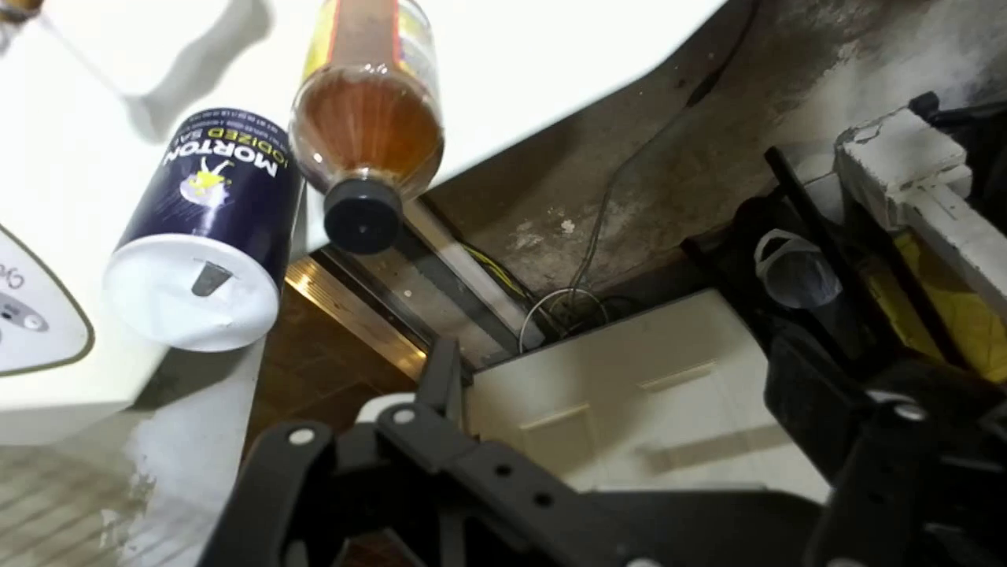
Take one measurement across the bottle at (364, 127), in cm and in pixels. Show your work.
Physical size ≈ 6.1 cm
Edges: (289, 127), (442, 127)
Size in the image = 442 − 289 = 153 px
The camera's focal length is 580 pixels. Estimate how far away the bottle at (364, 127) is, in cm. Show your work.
Distance from the camera = focal length × physical size ÷ size in the image = 580 × 6.1 ÷ 153 = 23.1 cm
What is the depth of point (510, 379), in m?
1.69
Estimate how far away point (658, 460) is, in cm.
135.8
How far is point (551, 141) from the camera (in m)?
1.33
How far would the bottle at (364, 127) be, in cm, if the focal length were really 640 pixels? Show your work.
Distance from the camera = focal length × physical size ÷ size in the image = 640 × 6.1 ÷ 153 = 25.5 cm
